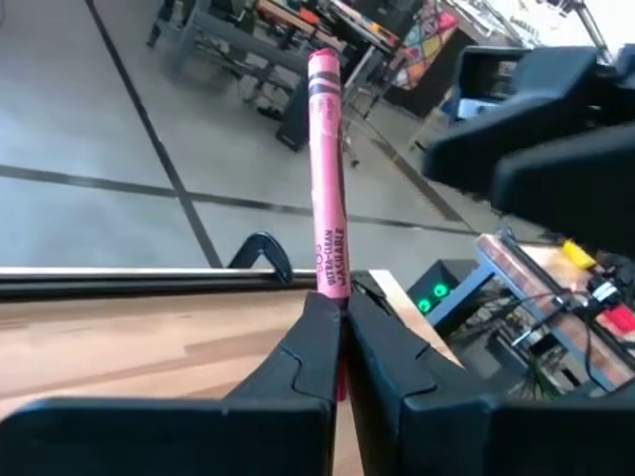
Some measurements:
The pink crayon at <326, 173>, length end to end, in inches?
about 2.2 inches
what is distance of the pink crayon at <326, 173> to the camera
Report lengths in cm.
about 9.7 centimeters
